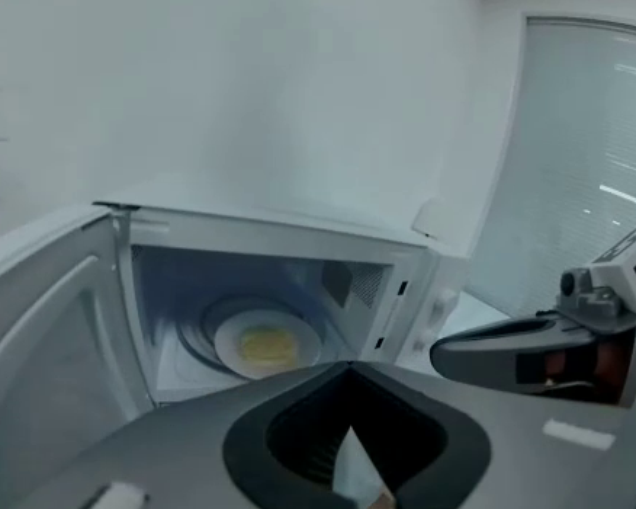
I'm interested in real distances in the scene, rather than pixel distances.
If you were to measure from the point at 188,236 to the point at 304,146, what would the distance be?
54.8 cm

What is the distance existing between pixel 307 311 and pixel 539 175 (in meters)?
1.099

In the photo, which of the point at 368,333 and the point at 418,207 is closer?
the point at 368,333

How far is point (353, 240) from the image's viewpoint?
0.735 ft

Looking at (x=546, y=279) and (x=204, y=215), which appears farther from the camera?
(x=546, y=279)

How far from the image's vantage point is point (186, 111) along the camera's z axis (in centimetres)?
42.9

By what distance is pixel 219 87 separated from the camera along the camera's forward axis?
1.447 feet

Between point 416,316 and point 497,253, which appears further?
point 497,253

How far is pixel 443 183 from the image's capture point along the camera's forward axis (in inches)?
39.28

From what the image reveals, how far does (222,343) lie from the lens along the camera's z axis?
28.0 centimetres

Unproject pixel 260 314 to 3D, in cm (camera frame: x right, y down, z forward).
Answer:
(-9.7, 10.0, 36.1)

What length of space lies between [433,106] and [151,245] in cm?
108.8

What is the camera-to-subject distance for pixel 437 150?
887 mm

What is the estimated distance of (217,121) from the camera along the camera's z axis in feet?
1.559

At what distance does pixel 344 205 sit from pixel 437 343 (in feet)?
2.243

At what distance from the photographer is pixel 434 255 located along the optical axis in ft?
0.859

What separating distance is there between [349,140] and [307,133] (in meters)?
0.155

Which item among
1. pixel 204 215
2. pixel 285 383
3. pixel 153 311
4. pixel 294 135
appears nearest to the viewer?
pixel 285 383

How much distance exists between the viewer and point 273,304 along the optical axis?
42.9cm

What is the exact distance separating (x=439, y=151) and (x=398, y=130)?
306 mm

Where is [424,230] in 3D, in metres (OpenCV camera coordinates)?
(0.521, -0.122, 0.991)

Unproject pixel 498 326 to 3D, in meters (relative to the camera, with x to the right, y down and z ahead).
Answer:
(0.145, 0.059, 0.136)

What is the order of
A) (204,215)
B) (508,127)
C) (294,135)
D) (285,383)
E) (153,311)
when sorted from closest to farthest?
(285,383) → (204,215) → (153,311) → (294,135) → (508,127)
